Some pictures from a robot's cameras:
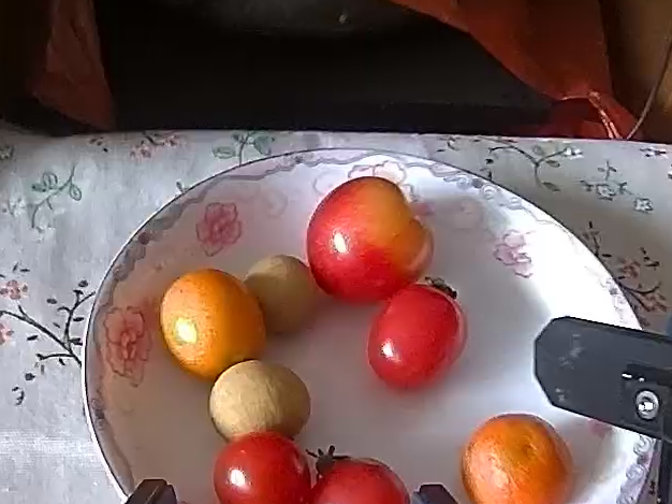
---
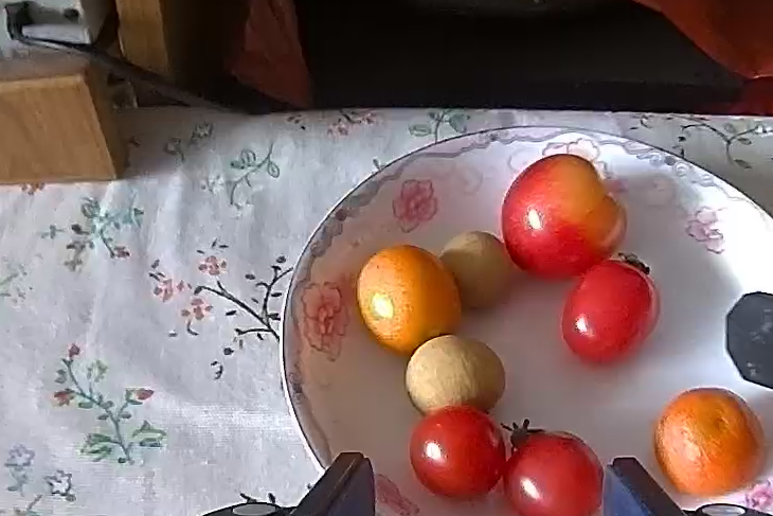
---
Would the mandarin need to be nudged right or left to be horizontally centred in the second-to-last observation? Left.
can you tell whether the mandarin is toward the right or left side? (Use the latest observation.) Right.
